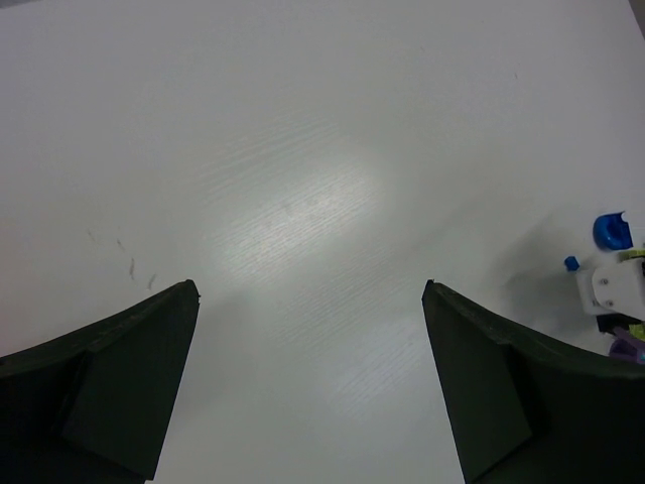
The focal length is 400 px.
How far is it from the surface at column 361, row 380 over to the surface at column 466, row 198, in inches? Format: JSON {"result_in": 8.8}
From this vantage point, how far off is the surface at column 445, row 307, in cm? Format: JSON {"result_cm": 12.3}
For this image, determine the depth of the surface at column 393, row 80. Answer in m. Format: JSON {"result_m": 0.408}
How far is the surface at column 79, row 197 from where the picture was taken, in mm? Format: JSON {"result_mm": 295}
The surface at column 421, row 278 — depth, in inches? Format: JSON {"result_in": 15.8}
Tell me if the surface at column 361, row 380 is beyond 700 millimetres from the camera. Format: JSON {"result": false}
